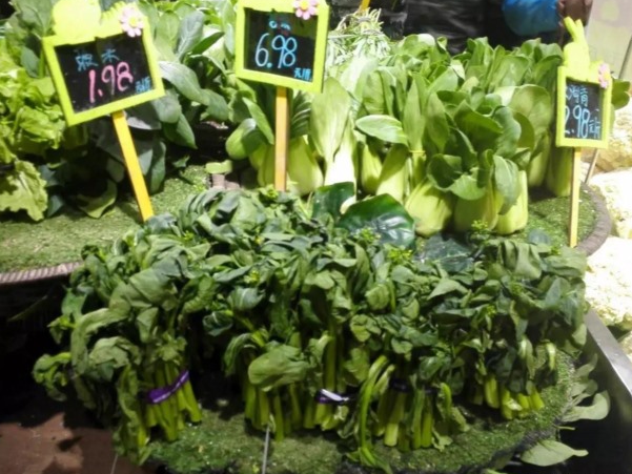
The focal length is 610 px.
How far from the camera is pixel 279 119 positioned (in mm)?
1242

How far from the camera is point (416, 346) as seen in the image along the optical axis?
94 centimetres

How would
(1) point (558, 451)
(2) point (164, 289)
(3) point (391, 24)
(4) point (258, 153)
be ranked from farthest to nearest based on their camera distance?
(3) point (391, 24)
(4) point (258, 153)
(1) point (558, 451)
(2) point (164, 289)

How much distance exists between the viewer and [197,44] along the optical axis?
56.1 inches

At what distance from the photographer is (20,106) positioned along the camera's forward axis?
120cm

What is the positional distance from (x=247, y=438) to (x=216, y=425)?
0.07 metres

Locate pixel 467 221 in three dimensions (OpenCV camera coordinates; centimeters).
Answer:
(32, -3, 130)

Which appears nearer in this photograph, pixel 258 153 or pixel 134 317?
pixel 134 317

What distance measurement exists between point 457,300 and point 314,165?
0.56 m

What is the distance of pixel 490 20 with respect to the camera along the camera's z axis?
2.27 meters

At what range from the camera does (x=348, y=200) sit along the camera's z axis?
138 cm

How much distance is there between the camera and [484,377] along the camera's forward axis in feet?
3.49

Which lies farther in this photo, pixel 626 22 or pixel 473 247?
pixel 626 22

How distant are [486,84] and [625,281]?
595mm

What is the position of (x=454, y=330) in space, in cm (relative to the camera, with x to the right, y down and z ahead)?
(22, 15, 97)

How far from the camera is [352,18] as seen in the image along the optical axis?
1.86 meters

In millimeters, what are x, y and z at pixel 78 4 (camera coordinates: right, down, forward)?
(-416, -407, 1051)

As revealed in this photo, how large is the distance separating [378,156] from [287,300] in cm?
58

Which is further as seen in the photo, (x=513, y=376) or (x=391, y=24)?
(x=391, y=24)

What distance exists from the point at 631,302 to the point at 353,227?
81 centimetres

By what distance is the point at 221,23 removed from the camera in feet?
5.21

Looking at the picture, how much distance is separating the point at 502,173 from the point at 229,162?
0.64m

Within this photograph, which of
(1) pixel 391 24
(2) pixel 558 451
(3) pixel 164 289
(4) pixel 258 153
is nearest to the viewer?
(3) pixel 164 289
